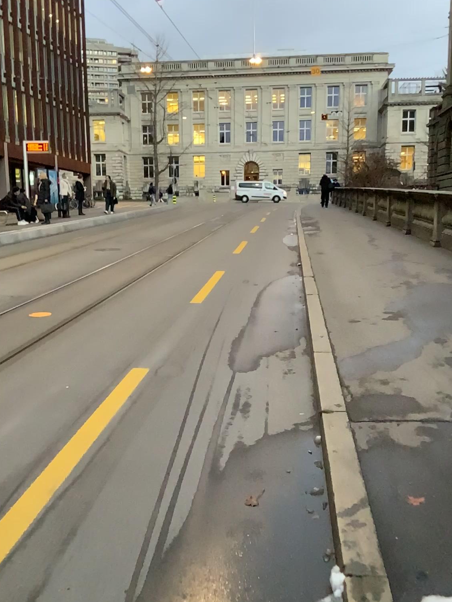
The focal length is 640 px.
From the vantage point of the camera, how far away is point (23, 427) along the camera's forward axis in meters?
3.93

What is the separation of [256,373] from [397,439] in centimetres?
163

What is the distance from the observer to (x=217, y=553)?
2559 millimetres

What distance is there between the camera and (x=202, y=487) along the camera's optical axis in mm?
3126

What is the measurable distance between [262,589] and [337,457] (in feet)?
3.66

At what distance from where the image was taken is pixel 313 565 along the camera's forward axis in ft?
8.07

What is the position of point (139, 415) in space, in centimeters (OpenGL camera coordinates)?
(-56, -74, -409)

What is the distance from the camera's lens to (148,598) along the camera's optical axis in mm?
2284

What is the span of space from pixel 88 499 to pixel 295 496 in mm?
982

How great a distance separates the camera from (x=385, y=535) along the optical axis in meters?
2.53

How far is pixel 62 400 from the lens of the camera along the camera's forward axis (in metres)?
4.42

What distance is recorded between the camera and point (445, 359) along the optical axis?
4.79m

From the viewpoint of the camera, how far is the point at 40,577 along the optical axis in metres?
2.40

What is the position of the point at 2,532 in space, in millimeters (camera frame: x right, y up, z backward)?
(-966, -1001, -2710)

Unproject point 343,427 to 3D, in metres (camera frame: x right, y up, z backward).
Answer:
(0.67, -0.73, -3.67)
